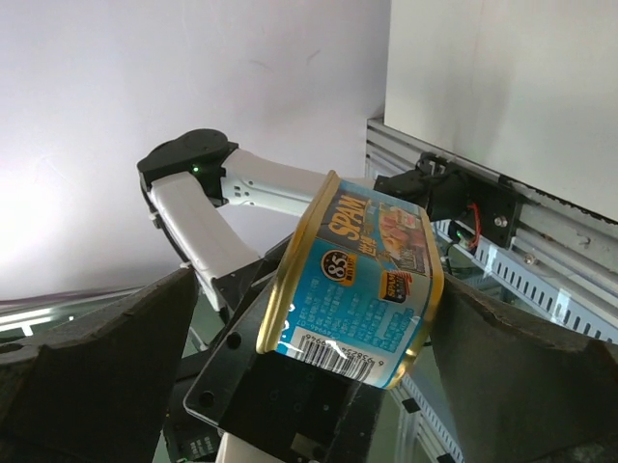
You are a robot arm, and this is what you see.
**Can you tell how far the point at x=224, y=446 is from the camera?**
20.4 cm

**Can you tell how far the point at x=178, y=117 is from the camera?**
65.1 cm

**Can you tell how far the point at x=233, y=90 is from the camera?**
65.9 cm

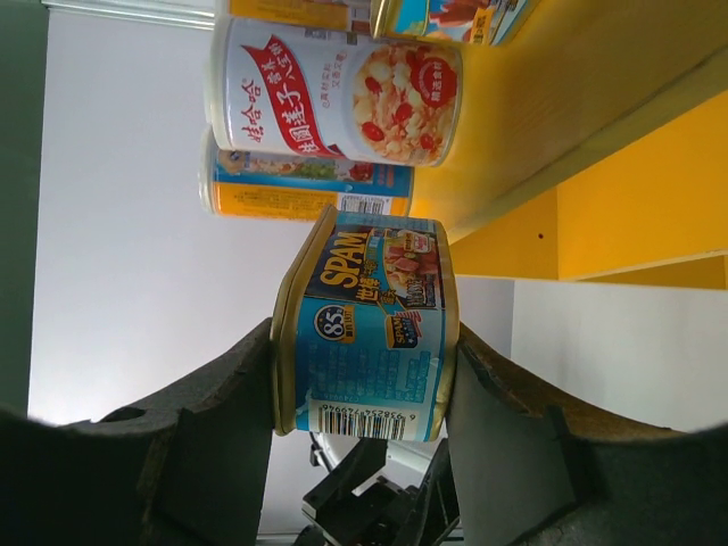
**Can you tell how far the point at x=519, y=478 is from the camera?**
7.3 cm

**Can you tell how far the point at x=261, y=448 is from the camera?**
10.9 cm

**Can you tell how far the point at x=69, y=81 is from the camera?**
85.2 cm

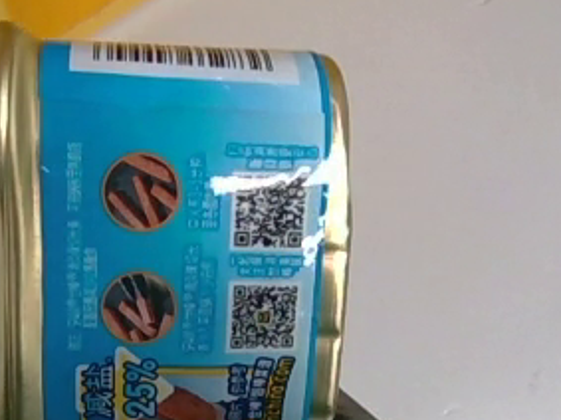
**Can you tell how far the point at x=181, y=298 is from the camera?**
10.8 cm

**Can you tell how far the point at x=199, y=407 is from the camera?**
11.0 cm

**Can you tell how far the point at x=554, y=153 is from the camera?**
32.7 cm

